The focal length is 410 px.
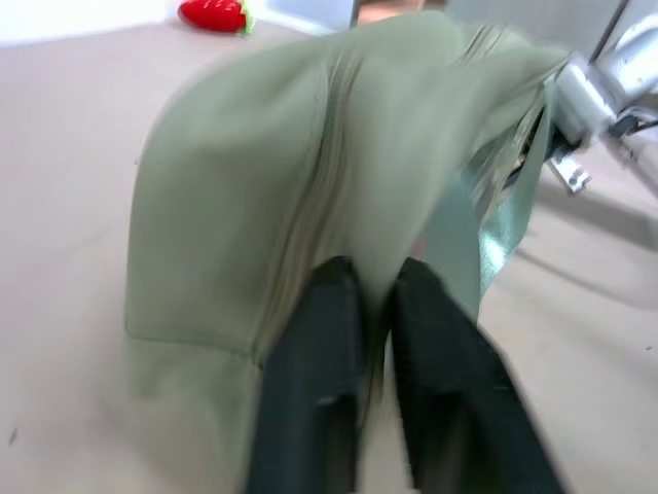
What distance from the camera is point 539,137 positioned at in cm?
20.8

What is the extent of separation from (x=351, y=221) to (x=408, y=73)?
0.139 feet

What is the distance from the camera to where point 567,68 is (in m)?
0.201

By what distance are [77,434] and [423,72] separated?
193mm

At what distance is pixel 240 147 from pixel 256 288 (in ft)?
0.133

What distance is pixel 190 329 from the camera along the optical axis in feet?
0.407

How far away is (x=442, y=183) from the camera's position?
0.088 metres

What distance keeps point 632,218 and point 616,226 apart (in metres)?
0.035

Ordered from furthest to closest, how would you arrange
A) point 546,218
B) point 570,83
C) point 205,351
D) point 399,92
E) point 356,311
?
point 546,218 > point 570,83 > point 205,351 > point 399,92 > point 356,311

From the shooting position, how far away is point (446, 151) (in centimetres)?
9.0

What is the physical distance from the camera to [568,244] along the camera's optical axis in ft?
1.132

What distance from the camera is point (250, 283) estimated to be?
119mm

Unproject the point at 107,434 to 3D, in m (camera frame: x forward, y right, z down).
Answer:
(0.171, -0.095, 0.080)

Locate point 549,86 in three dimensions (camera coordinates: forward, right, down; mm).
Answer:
(186, 101, -75)

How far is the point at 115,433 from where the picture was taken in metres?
0.171

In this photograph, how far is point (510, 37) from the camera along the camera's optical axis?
0.158 m

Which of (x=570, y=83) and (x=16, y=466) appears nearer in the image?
(x=16, y=466)

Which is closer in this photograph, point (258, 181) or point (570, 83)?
point (258, 181)

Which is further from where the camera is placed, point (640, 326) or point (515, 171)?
point (640, 326)

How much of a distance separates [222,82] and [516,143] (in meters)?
0.128

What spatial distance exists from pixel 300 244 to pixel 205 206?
29 mm

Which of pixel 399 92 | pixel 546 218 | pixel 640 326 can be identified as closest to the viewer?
pixel 399 92

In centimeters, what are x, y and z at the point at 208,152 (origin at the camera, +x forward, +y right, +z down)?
(10.6, -3.2, -2.5)
